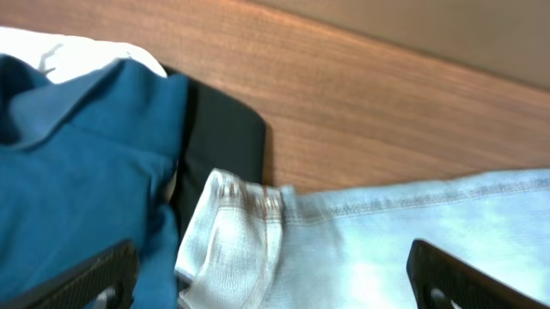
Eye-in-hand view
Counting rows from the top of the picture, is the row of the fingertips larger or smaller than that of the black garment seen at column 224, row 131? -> larger
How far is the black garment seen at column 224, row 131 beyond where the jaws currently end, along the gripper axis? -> 13.6 centimeters
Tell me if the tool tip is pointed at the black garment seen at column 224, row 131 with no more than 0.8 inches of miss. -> no
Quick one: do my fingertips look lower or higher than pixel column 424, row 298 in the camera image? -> higher
